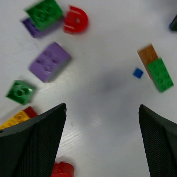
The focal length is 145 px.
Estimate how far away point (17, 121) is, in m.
0.23
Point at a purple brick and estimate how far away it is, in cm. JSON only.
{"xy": [49, 60], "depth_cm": 21.8}
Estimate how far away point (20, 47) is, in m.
0.25
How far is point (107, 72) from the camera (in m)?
0.28
